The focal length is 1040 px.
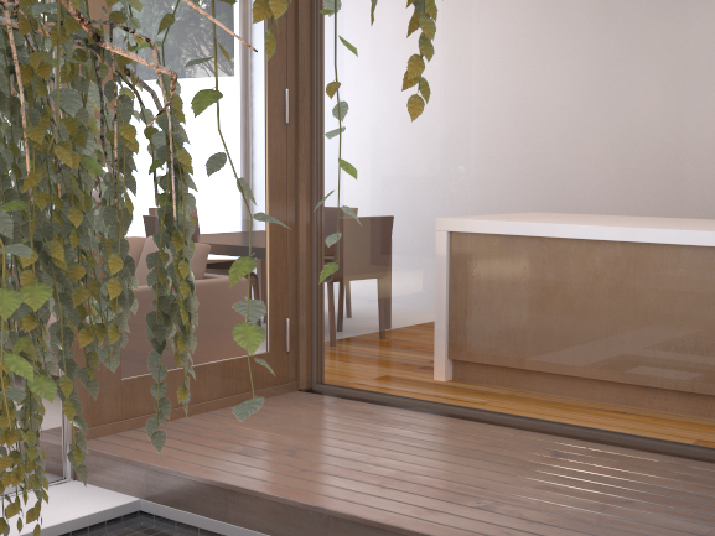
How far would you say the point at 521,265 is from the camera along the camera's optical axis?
4013 millimetres

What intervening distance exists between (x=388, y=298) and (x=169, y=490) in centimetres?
125

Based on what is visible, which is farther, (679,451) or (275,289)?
(275,289)

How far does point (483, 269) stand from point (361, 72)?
3.40 ft

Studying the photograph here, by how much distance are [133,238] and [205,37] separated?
843 millimetres

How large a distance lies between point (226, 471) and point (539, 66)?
1814 millimetres

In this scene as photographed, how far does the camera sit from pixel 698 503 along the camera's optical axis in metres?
3.03

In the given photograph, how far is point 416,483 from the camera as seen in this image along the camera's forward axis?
11.1 feet

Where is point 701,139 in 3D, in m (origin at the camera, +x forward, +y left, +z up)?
(3.44, -1.16, 0.45)

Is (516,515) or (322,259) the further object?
(322,259)

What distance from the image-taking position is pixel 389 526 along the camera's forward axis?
9.87ft

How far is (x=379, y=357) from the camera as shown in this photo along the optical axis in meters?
4.56

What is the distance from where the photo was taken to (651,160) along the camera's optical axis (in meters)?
3.59

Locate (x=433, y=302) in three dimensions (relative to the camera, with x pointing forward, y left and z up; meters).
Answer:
(4.33, -0.31, -0.14)

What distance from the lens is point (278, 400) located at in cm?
465

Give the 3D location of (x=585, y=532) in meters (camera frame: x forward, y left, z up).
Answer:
(2.84, -0.64, -0.74)

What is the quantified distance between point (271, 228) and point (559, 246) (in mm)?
1354

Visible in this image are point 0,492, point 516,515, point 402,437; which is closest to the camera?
point 0,492

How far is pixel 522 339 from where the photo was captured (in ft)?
13.2

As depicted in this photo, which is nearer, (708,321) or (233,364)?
(708,321)

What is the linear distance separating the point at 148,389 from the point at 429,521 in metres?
1.63

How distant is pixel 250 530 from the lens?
11.3ft

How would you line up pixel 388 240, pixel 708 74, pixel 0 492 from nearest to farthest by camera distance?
pixel 0 492
pixel 708 74
pixel 388 240
